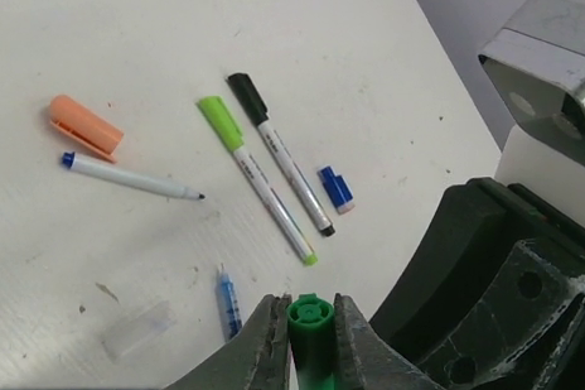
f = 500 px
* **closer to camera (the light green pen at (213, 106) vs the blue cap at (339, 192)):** The light green pen.
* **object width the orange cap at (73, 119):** 0.018 m.
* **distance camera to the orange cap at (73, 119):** 0.271 m.
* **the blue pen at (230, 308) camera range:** 0.317 m.
